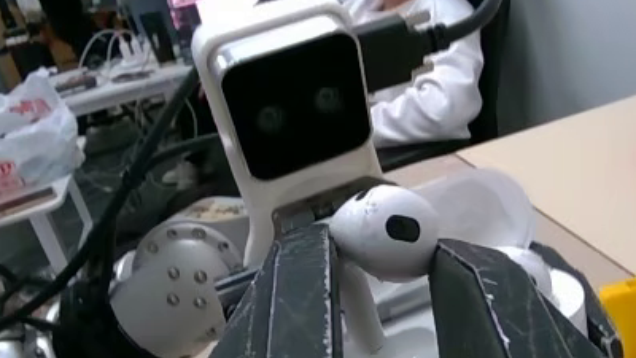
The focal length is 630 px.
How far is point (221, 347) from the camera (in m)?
0.068
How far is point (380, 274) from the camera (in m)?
0.101
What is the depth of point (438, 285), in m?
0.093
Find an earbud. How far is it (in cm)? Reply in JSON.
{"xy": [385, 229], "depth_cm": 10.0}
